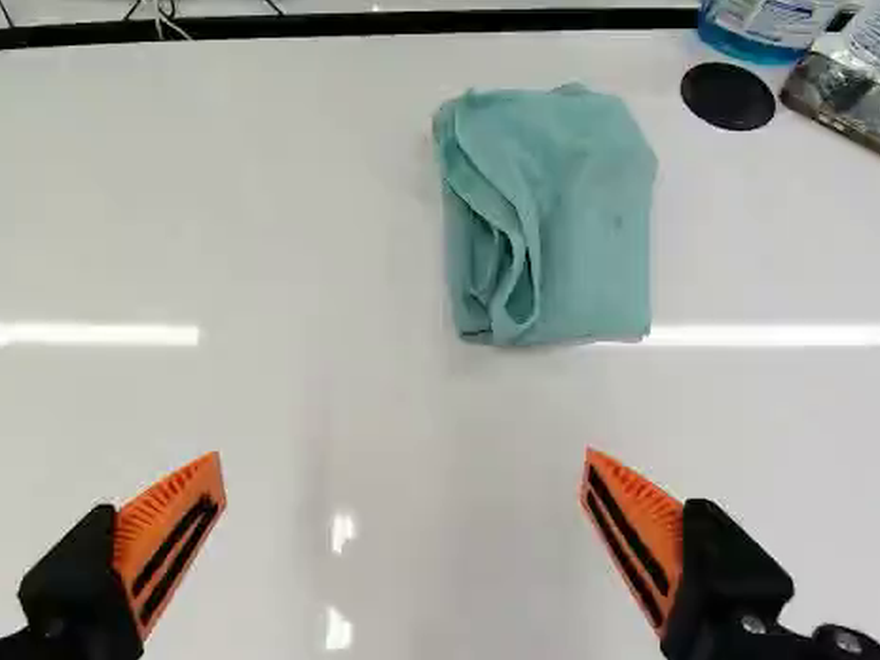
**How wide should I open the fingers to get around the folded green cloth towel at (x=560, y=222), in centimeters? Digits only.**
17

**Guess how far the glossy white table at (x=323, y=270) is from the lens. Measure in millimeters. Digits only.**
371

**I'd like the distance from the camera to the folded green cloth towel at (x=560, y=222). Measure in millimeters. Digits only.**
354

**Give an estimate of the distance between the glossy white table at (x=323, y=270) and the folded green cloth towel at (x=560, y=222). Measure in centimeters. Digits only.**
19

